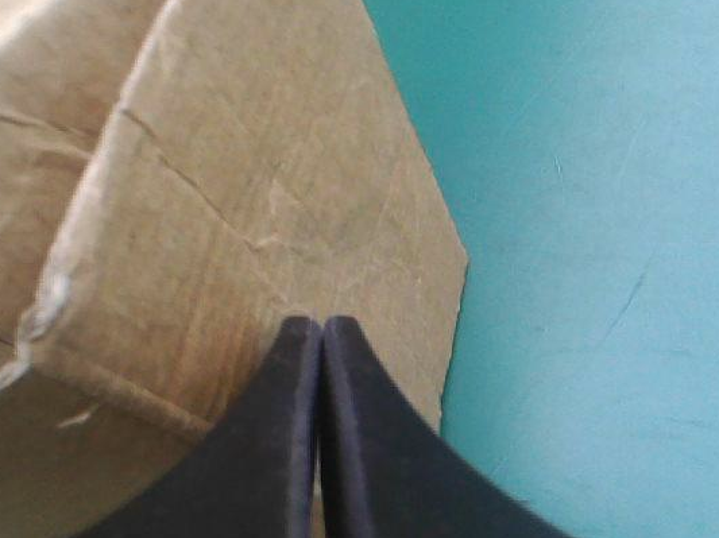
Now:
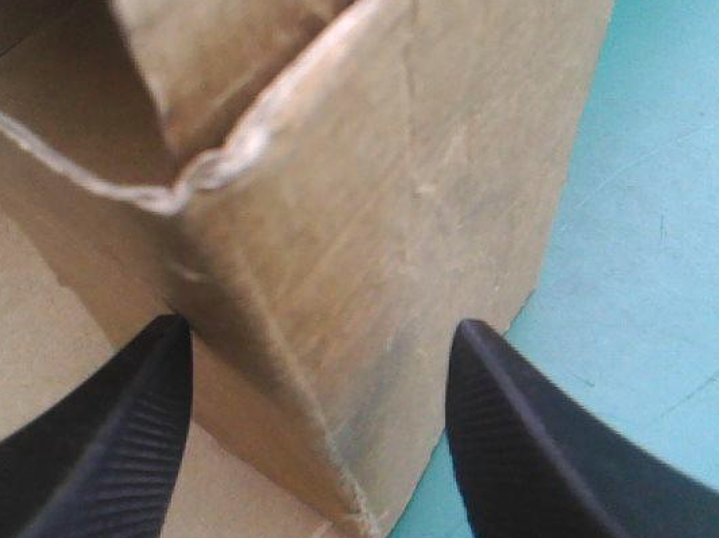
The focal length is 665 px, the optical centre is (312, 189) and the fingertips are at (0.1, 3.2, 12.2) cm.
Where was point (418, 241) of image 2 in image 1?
[288, 282]
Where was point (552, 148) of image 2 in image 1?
[394, 151]
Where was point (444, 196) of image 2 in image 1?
[292, 237]
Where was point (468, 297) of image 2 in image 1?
[388, 301]
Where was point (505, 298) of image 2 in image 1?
[434, 285]
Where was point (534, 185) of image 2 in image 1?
[396, 185]
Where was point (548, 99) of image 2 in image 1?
[353, 120]
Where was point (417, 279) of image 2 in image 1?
[310, 310]
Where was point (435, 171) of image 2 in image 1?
[266, 224]
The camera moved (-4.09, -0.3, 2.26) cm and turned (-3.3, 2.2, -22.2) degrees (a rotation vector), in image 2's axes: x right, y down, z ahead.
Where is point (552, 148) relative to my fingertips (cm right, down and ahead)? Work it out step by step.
In image 1: (394, 151)
Lens distortion: small
Corrected for the turn = (394, 151) rotated by (3.3, -2.2, 22.2) degrees = (385, 143)
Shift in x = 385 − 552 = -167 px
Pixels from centre = 385 − 312 = 73 px
Depth = (focal length × move right − pixels from centre × move ahead) / shift = (665 × (-4.09) − 73 × 2.26) / (-167) = (-2719.85 − 164.98) / (-167) = -2884.83 / (-167) = 17.3 cm
Right of the camera = (x − centre x) × depth / focal length = (552 − 312) × 17.3 / 665 = 6.2 cm
Down from the camera = (y − centre y) × depth / focal length = (148 − 189) × 17.3 / 665 = -1.1 cm
Offset = (right, down, depth) − fingertips = (6.2, -1.1, 17.3) − (0.1, 3.2, 12.2) = (6.1, -4.3, 5.1) cm
Is that point where the fingertips would close? no
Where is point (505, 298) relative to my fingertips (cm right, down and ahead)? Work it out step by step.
In image 1: (434, 285)
Lens distortion: small
Corrected for the turn = (434, 285) rotated by (3.3, -2.2, 22.2) degrees = (370, 280)
Shift in x = 370 − 505 = -135 px
Pixels from centre = 370 − 312 = 58 px
Depth = (focal length × move right − pixels from centre × move ahead) / shift = (665 × (-4.09) − 58 × 2.26) / (-135) = (-2719.85 − 131.08) / (-135) = -2850.93 / (-135) = 21.1 cm
Right of the camera = (x − centre x) × depth / focal length = (505 − 312) × 21.1 / 665 = 6.1 cm
Down from the camera = (y − centre y) × depth / focal length = (298 − 189) × 21.1 / 665 = 3.5 cm
Offset = (right, down, depth) − fingertips = (6.1, 3.5, 21.1) − (0.1, 3.2, 12.2) = (6.0, 0.3, 8.9) cm
Is that point where the fingertips would close? no
